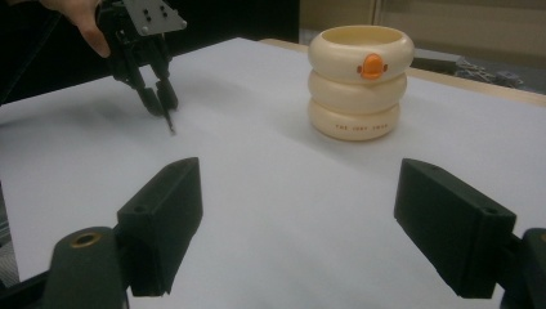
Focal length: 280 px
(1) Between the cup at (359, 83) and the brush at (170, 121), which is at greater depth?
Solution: brush
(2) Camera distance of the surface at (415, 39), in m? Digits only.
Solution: 1.573
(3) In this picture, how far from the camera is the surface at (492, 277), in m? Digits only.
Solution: 0.073
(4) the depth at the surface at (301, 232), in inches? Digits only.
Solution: 8.5
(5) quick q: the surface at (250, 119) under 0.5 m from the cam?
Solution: Yep.
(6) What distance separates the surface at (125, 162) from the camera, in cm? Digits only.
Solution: 30.0
